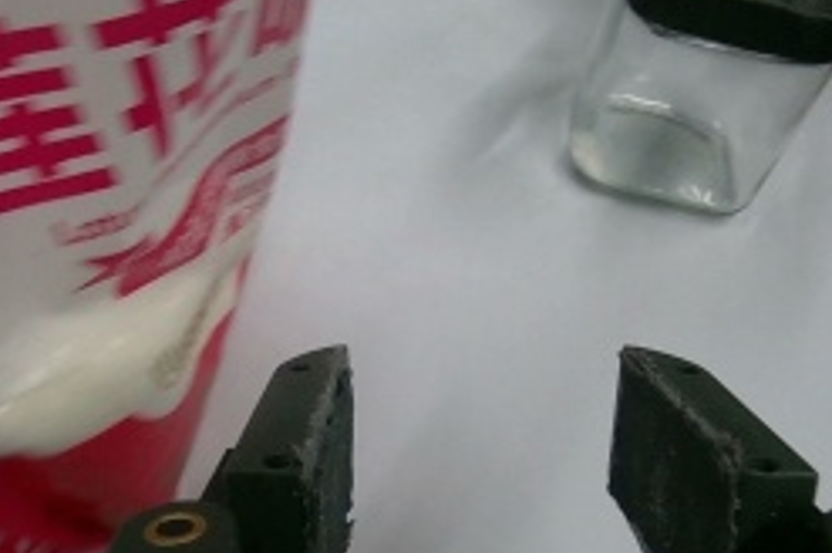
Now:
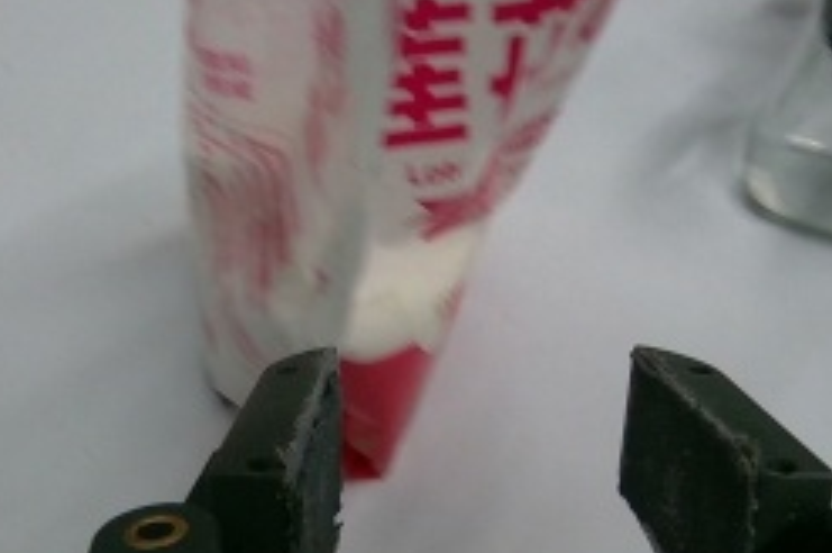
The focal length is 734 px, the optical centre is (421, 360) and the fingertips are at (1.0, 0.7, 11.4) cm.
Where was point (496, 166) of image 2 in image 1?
[213, 193]
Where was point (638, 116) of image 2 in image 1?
[457, 88]
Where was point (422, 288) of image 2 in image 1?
[129, 351]
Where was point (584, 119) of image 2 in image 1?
[398, 98]
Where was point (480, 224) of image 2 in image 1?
[203, 260]
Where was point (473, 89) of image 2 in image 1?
[103, 126]
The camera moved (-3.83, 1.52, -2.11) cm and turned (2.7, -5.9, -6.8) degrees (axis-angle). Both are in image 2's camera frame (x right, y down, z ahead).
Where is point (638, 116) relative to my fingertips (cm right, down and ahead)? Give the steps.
Match in image 1: (457, 88)
Lens distortion: small
Corrected for the turn = (457, 88) rotated by (-2.7, 5.9, 6.8) degrees = (562, 134)
Parallax in x = 562 - 638 = -76 px
Pixels from centre = 562 - 421 = 141 px
Depth = (focal length * move right - pixels from centre * move ahead) / parallax = (734 * (-3.83) - 141 * (-2.11)) / (-76) = (-2811.22 - (-297.51)) / (-76) = -2513.71 / (-76) = 33.1 cm
Right of the camera = (x - centre x) * depth / focal length = (638 - 421) * 33.1 / 734 = 9.8 cm
Down from the camera = (y - centre y) * depth / focal length = (116 - 360) * 33.1 / 734 = -11.0 cm
Offset = (right, down, depth) - fingertips = (9.8, -11.0, 33.1) - (1.0, 0.7, 11.4) = (8.8, -11.7, 21.7) cm
Between the fingers? no
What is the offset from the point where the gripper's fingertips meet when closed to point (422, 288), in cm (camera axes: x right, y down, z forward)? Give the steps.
Match in image 1: (129, 351)
Lens distortion: small
Corrected for the turn = (129, 351) rotated by (-2.7, 5.9, 6.8) degrees = (214, 356)
Parallax in x = 214 - 422 = -208 px
Pixels from centre = 214 - 421 = -207 px
Depth = (focal length * move right - pixels from centre * move ahead) / parallax = (734 * (-3.83) - (-207) * (-2.11)) / (-208) = (-2811.22 - 436.77) / (-208) = -3247.99 / (-208) = 15.6 cm
Right of the camera = (x - centre x) * depth / focal length = (422 - 421) * 15.6 / 734 = 0.0 cm
Down from the camera = (y - centre y) * depth / focal length = (288 - 360) * 15.6 / 734 = -1.5 cm
Offset = (right, down, depth) - fingertips = (0.0, -1.5, 15.6) - (1.0, 0.7, 11.4) = (-1.0, -2.2, 4.2) cm
Between the fingers? no
